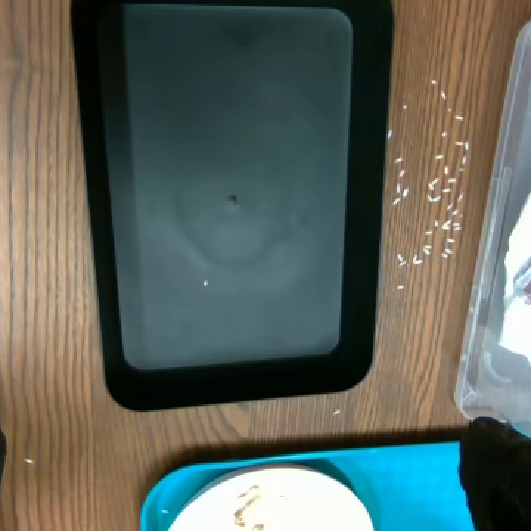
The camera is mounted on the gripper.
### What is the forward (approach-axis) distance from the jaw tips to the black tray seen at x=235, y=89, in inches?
Looks like 10.4 inches.

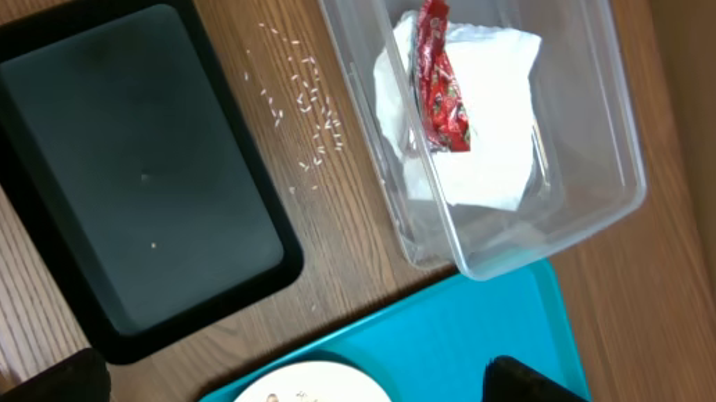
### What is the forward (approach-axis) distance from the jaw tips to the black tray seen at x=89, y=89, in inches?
Looks like 12.0 inches.

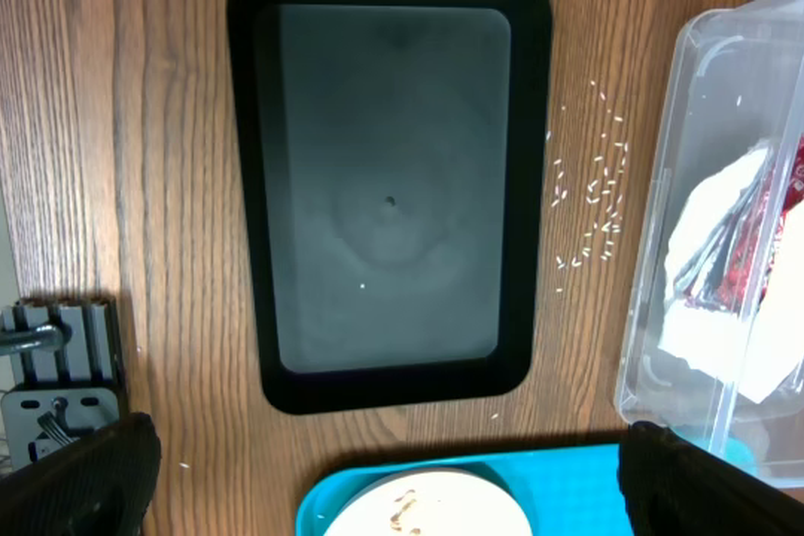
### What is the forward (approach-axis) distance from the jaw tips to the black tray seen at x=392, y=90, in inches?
Looks like 10.4 inches.

